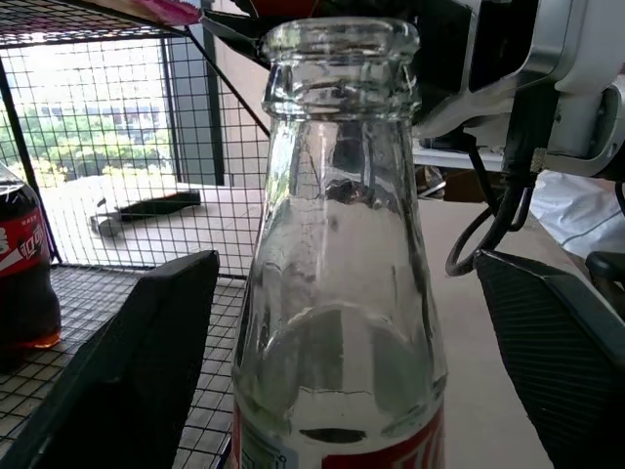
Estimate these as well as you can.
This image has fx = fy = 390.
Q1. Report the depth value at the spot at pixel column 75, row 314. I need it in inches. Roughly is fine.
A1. 12

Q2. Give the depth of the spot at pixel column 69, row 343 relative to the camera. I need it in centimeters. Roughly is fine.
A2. 27

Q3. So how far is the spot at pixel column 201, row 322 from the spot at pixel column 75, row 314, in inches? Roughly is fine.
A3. 11

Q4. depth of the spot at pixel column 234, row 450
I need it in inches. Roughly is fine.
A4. 4

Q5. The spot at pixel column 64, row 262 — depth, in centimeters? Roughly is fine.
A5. 39

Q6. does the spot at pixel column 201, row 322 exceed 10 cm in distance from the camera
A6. nope

